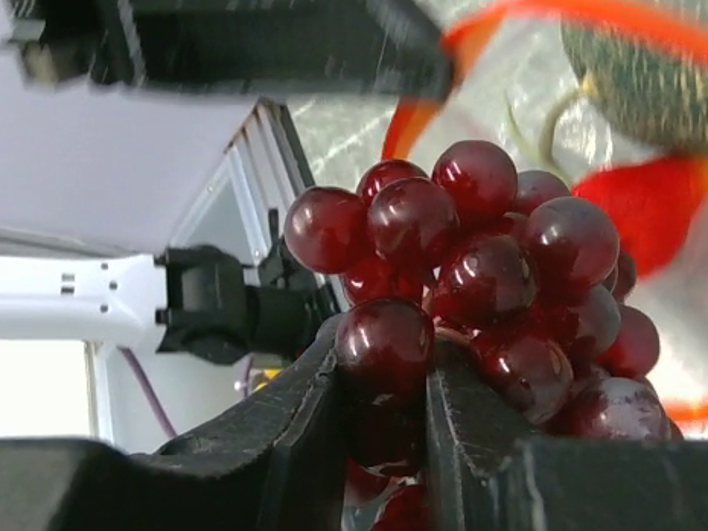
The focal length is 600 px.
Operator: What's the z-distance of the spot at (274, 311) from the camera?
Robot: Approximately 53.6 cm.
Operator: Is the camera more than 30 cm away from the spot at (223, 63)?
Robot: No.
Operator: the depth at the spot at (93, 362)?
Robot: Approximately 103.7 cm.
